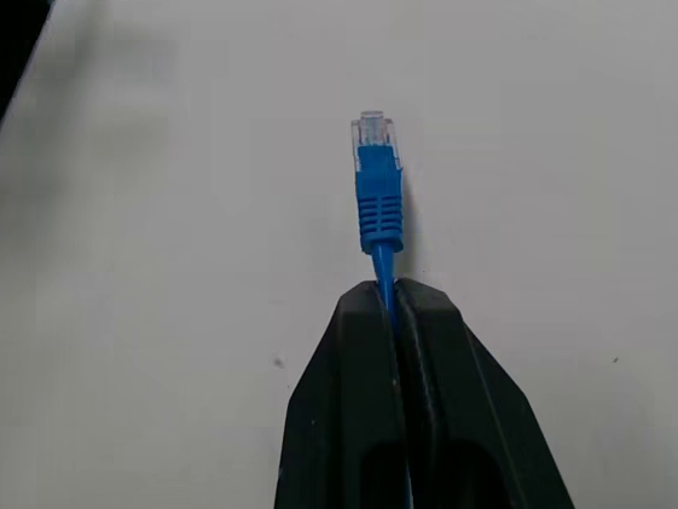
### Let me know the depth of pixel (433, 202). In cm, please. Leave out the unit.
13.6

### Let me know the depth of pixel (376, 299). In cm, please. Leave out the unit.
8.5

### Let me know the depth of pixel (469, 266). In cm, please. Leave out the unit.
12.5

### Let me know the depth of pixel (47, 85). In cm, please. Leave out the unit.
18.6

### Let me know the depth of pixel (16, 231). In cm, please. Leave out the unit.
14.7

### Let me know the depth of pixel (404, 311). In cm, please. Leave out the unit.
8.0

